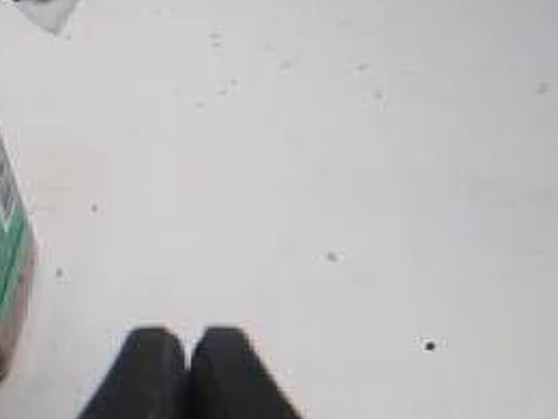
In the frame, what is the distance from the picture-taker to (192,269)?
0.415 m

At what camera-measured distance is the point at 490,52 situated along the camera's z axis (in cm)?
52.0

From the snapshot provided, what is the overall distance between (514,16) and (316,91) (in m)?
0.112

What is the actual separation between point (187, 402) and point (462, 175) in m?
0.356

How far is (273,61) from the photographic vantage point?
536 millimetres

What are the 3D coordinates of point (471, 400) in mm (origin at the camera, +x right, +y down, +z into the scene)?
(61, 61, 352)

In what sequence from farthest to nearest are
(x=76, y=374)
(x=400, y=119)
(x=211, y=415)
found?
(x=400, y=119), (x=76, y=374), (x=211, y=415)

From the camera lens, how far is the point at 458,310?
1.263 ft

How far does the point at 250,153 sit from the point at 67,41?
0.162m

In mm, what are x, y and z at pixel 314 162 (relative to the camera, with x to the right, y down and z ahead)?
(15, -21, 465)

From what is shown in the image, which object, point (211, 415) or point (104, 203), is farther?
point (104, 203)

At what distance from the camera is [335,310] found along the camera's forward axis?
0.390 meters

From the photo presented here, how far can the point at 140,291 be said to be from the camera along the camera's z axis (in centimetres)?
40.9

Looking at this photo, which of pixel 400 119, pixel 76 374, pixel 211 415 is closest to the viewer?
pixel 211 415

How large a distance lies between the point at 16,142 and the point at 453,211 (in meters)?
0.211

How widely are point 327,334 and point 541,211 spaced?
10.4cm

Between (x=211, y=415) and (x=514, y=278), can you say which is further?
(x=514, y=278)

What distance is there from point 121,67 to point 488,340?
262 millimetres

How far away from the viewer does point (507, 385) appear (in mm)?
356

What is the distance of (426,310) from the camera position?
1.267 feet

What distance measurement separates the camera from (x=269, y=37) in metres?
0.556

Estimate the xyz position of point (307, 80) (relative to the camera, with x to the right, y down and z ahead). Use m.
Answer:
(0.014, -0.063, 0.518)
